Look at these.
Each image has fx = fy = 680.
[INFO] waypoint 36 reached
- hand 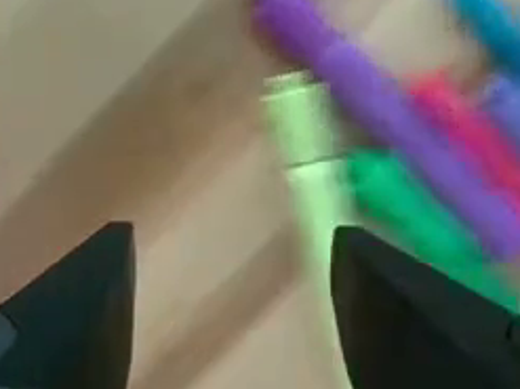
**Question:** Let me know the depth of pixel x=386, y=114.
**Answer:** 8.6 in

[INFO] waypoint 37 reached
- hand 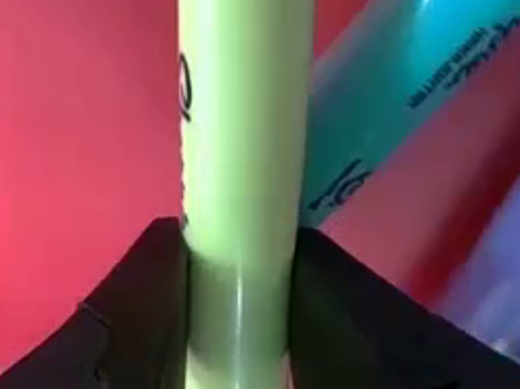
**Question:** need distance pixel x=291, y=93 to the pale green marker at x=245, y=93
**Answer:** 0.2 in

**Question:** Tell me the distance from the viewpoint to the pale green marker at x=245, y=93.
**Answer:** 3.1 in

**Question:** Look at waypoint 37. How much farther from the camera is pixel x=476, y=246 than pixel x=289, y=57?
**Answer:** 1.3 in

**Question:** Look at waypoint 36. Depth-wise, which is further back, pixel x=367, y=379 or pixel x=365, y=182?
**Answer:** pixel x=365, y=182

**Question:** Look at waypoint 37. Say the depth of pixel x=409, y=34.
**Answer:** 3.5 in

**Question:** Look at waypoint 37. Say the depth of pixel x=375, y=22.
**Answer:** 3.6 in

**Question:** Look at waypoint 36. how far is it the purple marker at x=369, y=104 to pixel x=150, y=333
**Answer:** 4.0 in

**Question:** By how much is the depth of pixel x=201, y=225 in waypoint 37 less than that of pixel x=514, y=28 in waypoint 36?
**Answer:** 5.6 in

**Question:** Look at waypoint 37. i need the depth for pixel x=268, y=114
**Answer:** 3.2 in

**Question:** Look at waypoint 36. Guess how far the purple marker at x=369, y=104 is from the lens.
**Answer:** 8.6 in

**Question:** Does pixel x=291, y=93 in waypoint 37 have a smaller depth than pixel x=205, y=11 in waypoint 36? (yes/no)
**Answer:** yes

